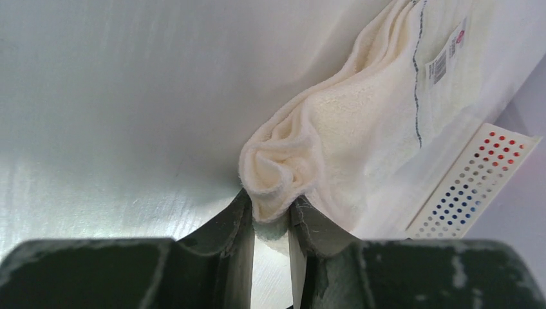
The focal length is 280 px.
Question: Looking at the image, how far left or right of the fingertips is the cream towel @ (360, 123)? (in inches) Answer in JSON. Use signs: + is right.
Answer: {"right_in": 2.1}

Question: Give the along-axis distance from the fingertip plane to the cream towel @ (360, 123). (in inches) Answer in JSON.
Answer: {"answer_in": 1.4}

